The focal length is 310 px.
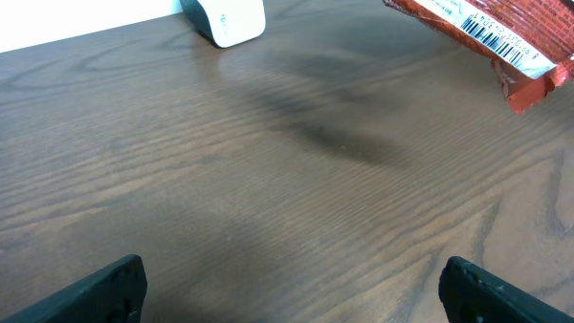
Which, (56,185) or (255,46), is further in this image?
(255,46)

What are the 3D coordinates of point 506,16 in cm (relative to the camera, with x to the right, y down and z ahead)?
(8.6, -5.7, 11.9)

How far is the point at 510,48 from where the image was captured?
124mm

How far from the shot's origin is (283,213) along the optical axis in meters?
0.26

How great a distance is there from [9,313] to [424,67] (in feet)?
1.60

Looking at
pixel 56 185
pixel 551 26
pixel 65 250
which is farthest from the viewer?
pixel 56 185

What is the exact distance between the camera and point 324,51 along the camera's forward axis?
44.8 cm

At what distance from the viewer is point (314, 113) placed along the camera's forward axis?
13.84 inches

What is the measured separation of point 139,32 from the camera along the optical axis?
1.562 ft

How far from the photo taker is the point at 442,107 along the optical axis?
0.36 meters

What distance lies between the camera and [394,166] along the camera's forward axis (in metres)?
0.30

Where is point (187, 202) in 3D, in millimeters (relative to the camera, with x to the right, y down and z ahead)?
(-85, 35, 268)

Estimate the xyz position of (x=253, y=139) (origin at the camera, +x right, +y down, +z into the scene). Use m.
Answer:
(-0.034, -0.023, 0.322)

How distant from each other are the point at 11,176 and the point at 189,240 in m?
0.19

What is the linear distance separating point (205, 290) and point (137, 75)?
0.30 meters

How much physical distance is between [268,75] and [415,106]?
0.19 meters

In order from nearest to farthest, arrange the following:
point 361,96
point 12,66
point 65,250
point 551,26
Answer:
point 551,26, point 65,250, point 361,96, point 12,66

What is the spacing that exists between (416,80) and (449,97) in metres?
0.05

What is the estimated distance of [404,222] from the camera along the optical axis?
0.26 meters

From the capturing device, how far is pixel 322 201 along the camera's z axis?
27.1 cm

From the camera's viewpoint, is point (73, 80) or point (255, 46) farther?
point (255, 46)

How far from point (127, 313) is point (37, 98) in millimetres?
382

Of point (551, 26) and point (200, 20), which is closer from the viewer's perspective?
point (551, 26)
